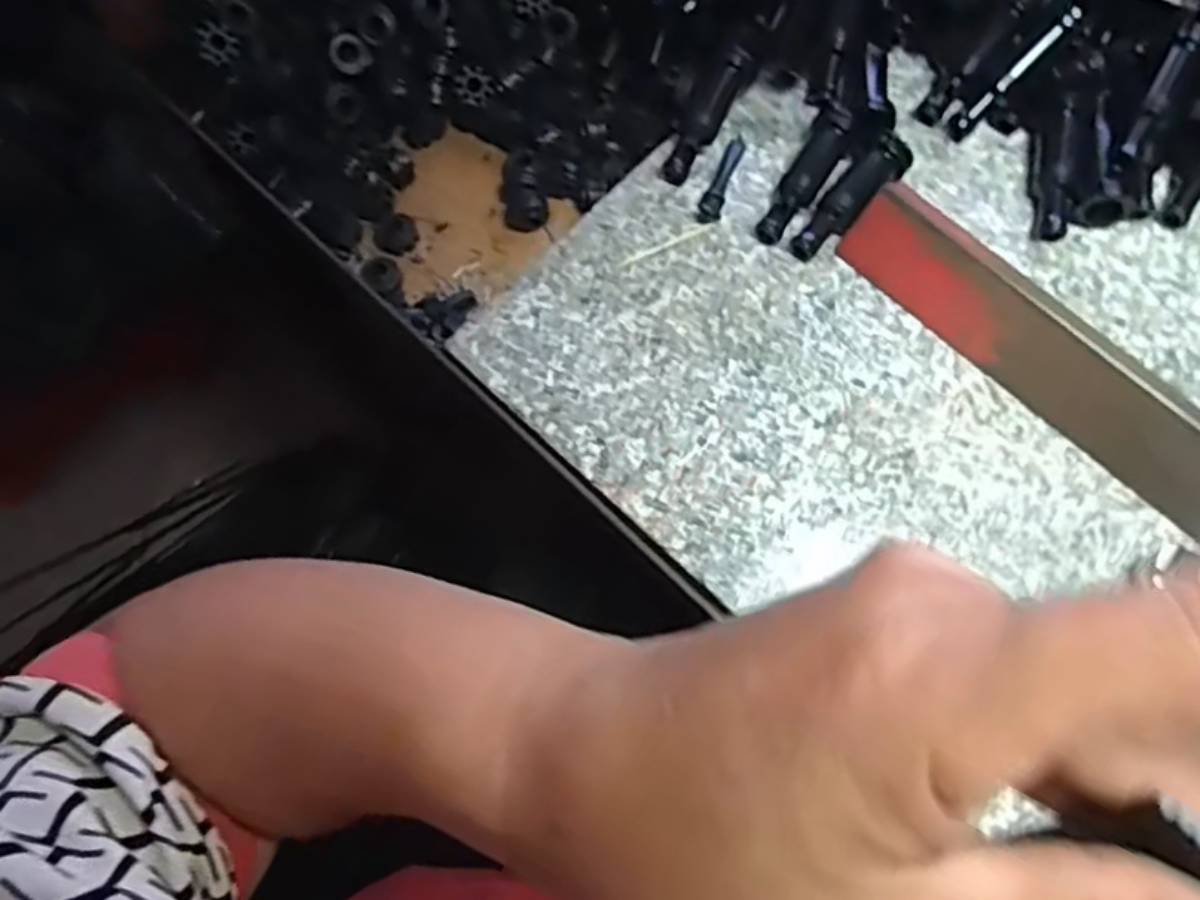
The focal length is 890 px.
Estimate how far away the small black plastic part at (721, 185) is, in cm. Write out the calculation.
Endpoints: (736, 136), (703, 224)
Physical span ≈ 4.3 cm
Span in pixels = √((736 − 703)² + (224 − 136)²) = 94 px
Distance = focal length × physical span / span in pixels = 890 × 4.3 / 94 = 40.7 cm
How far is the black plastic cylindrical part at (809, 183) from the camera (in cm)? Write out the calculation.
Endpoints: (844, 110), (767, 244)
Physical span ≈ 7.0 cm
Span in pixels = √((844 − 767)² + (244 − 110)²) = 155 px
Distance = focal length × physical span / span in pixels = 890 × 7.0 / 155 = 40.2 cm
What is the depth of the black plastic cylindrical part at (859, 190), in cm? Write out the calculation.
Endpoints: (791, 253), (905, 143)
Physical span ≈ 7.1 cm
Span in pixels = √((905 − 791)² + (253 − 143)²) = 158 px
Distance = focal length × physical span / span in pixels = 890 × 7.1 / 158 = 40.0 cm
